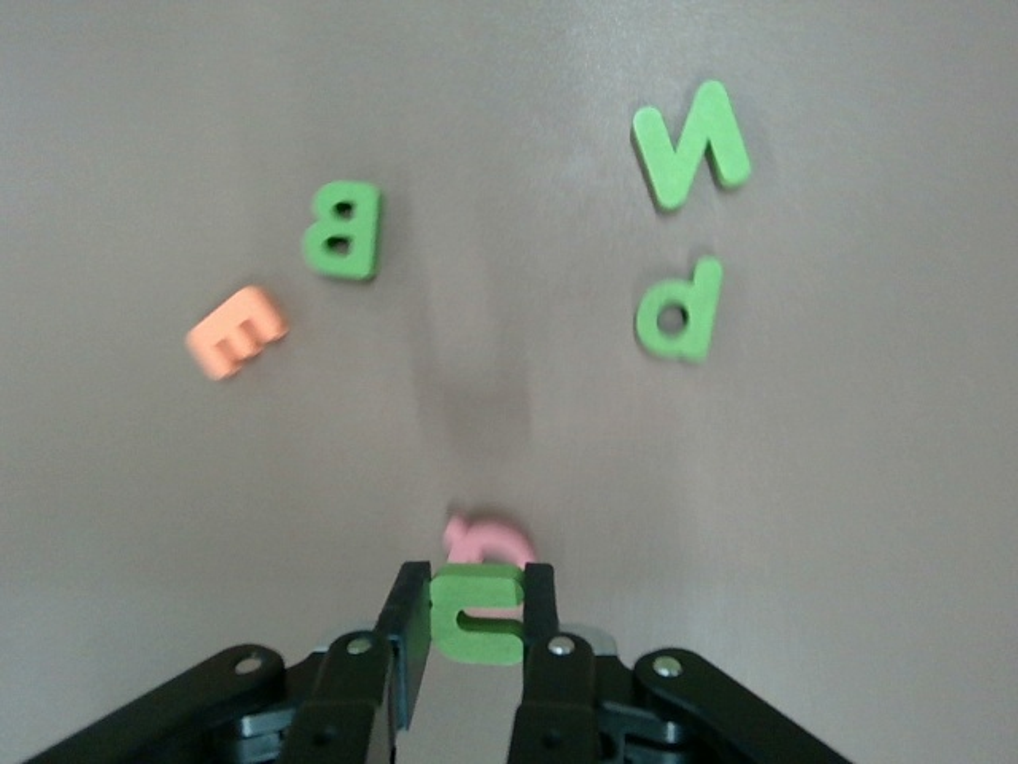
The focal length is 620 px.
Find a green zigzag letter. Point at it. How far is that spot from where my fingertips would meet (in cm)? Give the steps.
Where the fingertips would meet: at (475, 622), depth ≈ 16.4 cm
Green zigzag letter: at (711, 128), depth ≈ 19.1 cm
Forward = object depth - fingertip depth = 19.1 - 16.4 = 2.7 cm
Right of the fingertips ≈ 7.2 cm
Down from the fingertips ≈ -14.3 cm
Straight-line distance = √(forward² + right² + down²) = √(2.7² + 7.2² + (-14.3)²) = 16.2 cm
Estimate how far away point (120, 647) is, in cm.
25.1
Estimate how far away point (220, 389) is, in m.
0.230
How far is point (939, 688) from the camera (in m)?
0.214
